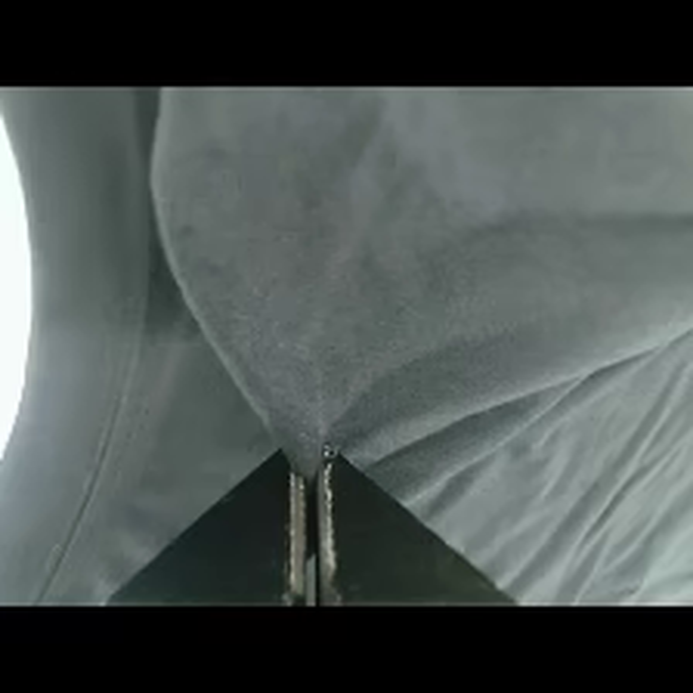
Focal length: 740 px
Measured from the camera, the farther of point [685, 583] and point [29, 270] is point [685, 583].
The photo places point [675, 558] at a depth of 41.2 cm.
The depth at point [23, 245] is 16.1 cm.
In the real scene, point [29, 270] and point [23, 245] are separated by 0.6 cm, point to point.
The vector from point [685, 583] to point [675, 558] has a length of 3.3 cm.
